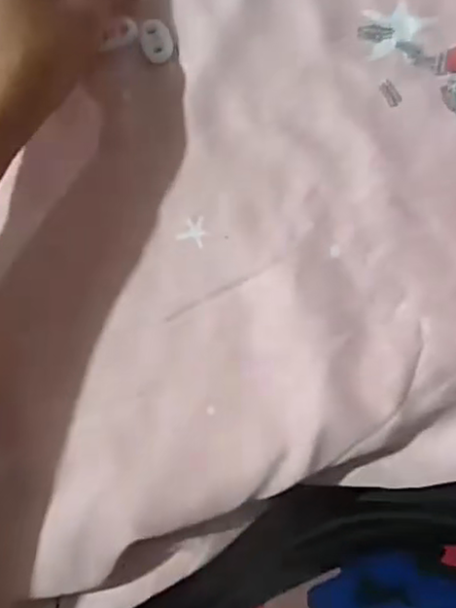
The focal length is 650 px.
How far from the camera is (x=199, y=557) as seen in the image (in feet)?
1.058

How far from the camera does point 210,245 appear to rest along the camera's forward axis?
0.297m

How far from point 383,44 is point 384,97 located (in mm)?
28

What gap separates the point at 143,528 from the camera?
0.961ft

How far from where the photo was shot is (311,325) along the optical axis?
0.290 metres

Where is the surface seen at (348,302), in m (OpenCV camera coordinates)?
(0.054, -0.002, 0.291)

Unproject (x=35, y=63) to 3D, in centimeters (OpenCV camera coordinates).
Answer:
(-7.1, -8.9, 23.0)

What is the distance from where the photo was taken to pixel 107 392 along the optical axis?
0.295 m

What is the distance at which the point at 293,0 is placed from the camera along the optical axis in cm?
30.2

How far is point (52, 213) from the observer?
30.5 centimetres

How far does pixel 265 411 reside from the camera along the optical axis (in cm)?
29.3

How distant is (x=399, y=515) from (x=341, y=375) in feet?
0.263

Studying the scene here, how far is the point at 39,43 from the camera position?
22.8 cm

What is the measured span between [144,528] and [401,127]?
0.213 m

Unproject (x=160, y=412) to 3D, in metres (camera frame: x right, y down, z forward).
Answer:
(-0.030, 0.047, 0.295)

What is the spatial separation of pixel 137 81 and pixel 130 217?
2.61 inches

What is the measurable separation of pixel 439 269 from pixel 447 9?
127 millimetres

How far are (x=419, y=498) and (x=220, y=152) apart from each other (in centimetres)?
18.9
